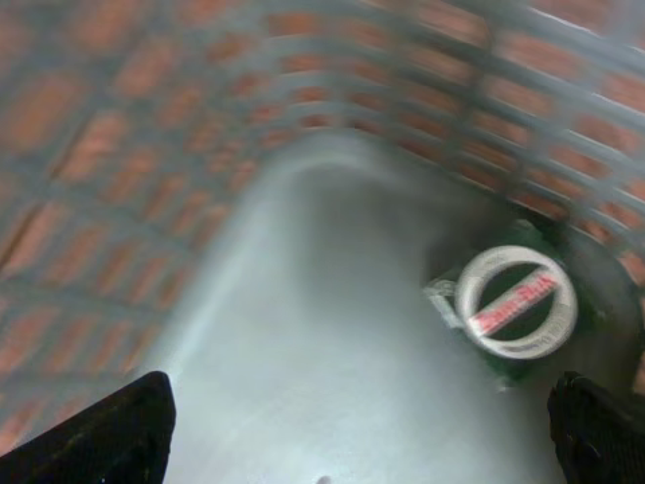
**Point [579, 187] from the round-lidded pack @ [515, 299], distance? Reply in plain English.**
The straight-line distance between point [579, 187] and the round-lidded pack @ [515, 299] is 7 cm.

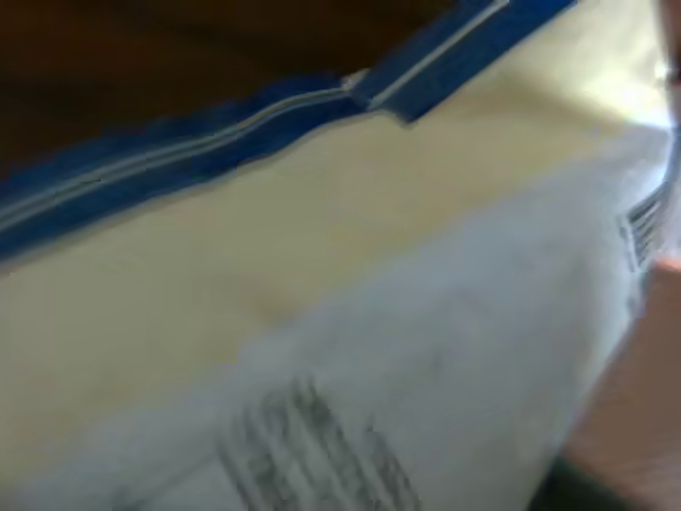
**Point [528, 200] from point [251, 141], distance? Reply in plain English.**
The straight-line distance between point [528, 200] and point [251, 141] is 6 cm.

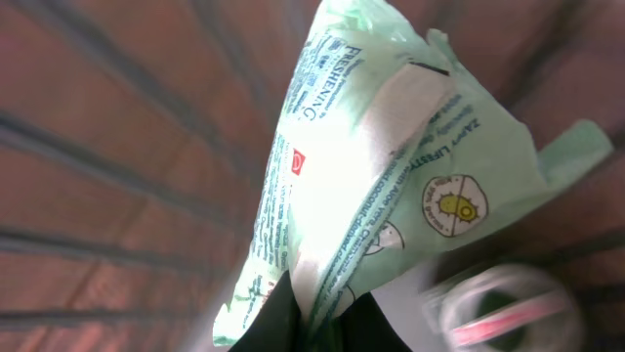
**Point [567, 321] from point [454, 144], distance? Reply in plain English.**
The straight-line distance between point [567, 321] and point [454, 144] is 17 cm.

